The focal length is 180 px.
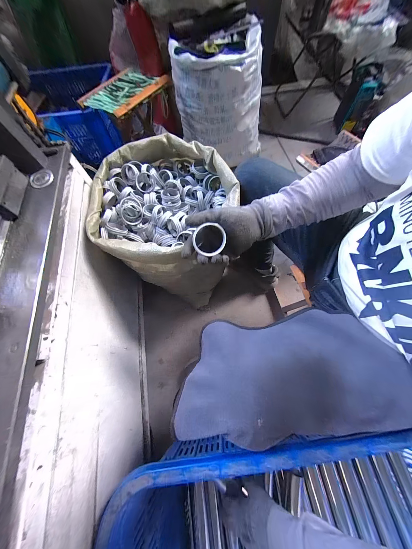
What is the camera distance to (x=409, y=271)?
21.8cm

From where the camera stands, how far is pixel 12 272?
1.053 feet

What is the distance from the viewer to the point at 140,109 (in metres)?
0.83

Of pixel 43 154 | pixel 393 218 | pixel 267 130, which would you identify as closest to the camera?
pixel 393 218

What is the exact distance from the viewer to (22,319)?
0.970 ft

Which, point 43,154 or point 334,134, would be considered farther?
point 334,134

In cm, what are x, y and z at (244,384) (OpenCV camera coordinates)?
(5.4, 15.3, 25.0)

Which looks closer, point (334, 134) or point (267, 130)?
point (334, 134)

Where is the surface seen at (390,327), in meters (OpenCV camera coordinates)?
(0.264, 0.076, 0.258)

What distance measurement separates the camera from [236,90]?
732 mm

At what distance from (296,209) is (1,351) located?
537mm

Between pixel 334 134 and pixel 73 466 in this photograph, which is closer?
pixel 73 466

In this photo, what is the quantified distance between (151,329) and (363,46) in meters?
1.73

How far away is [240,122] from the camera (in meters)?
0.84

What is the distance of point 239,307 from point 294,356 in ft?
1.74

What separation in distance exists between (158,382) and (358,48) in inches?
72.88

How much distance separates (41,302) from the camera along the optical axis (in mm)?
329

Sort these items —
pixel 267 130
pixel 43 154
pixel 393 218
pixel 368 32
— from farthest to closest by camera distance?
pixel 267 130
pixel 368 32
pixel 43 154
pixel 393 218

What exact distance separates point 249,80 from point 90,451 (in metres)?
1.25

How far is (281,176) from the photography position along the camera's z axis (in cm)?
44.6

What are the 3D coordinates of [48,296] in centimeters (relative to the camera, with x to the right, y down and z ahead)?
(-30.2, 4.1, 34.5)

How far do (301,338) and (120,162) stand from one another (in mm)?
681

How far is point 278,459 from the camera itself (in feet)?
1.03
